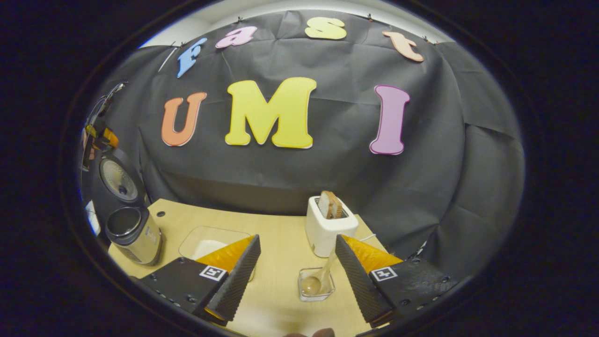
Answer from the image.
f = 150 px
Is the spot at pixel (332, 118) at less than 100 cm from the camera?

yes

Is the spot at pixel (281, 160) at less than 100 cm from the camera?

yes

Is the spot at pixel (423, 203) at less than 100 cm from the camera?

yes

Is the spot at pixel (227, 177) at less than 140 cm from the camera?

yes

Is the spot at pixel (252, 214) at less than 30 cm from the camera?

no

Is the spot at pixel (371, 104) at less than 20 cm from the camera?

no

